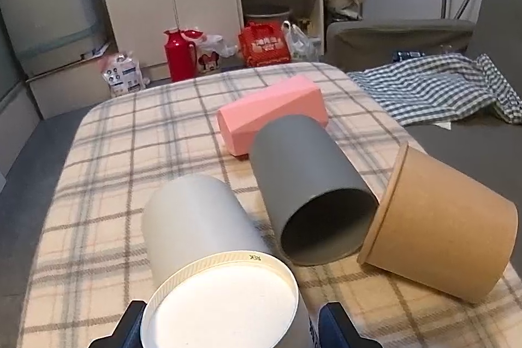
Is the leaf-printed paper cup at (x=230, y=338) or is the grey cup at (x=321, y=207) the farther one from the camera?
the grey cup
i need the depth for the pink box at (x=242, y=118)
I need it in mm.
294 mm
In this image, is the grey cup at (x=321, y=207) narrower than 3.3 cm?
no
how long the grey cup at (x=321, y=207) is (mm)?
114 mm
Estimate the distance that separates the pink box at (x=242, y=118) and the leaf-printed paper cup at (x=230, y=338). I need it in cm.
24 cm
